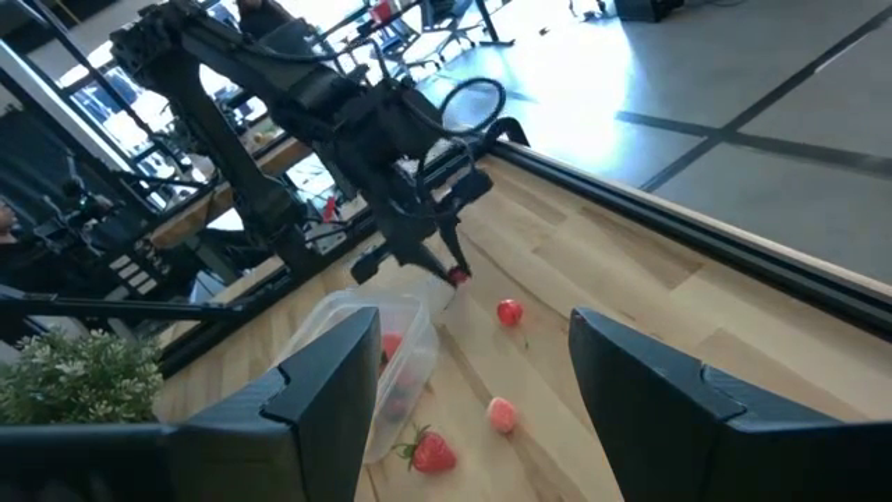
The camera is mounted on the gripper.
How far above or below the gripper's pointing line is the strawberry at 428,453 in the wrist camera image? [centimetres]
Roughly 22.6 cm down.
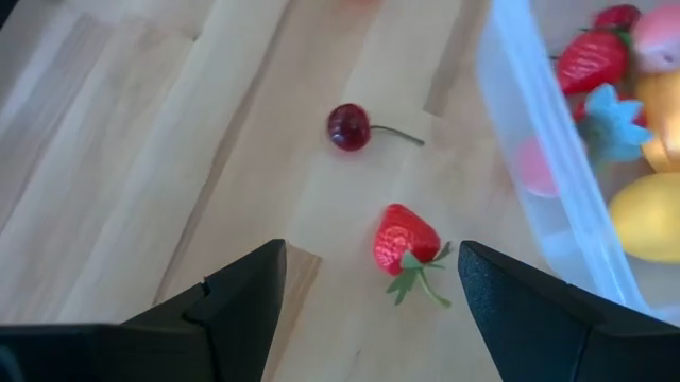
How far above or below the gripper's pointing line is the dark cherry at 351,127 in the wrist camera image? [centimetres]
Roughly 2.5 cm up.
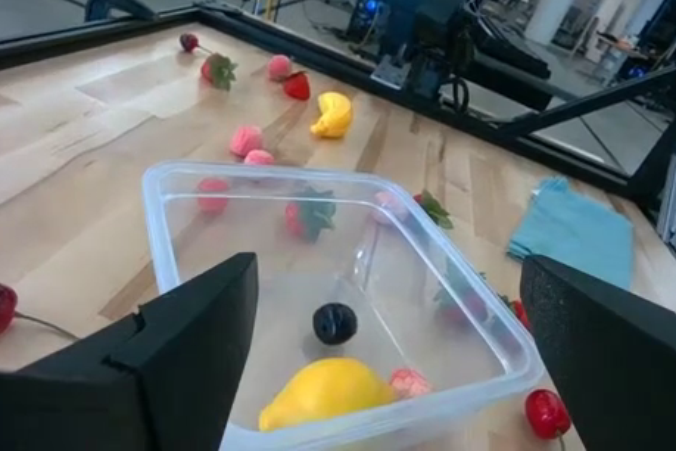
How far above or below the gripper's pointing line is the dark berry at 333,319 in the wrist camera image? [centimetres]
Roughly 11.6 cm down.
